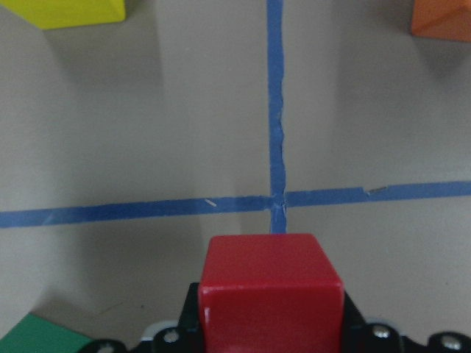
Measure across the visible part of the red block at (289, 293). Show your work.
Actual size ≈ 5.0 cm
Opposite edges: (199, 293), (343, 293)
Apparent size = 343 - 199 = 144 px
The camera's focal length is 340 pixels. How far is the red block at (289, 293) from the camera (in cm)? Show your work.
Depth = focal length * actual size / apparent size = 340 * 5.0 / 144 = 11.8 cm
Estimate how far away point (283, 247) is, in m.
0.144
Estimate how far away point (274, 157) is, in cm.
20.8
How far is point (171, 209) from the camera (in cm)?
21.0
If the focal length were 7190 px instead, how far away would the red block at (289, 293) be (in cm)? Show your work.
Depth = focal length * actual size / apparent size = 7190 * 5.0 / 144 = 249.7 cm
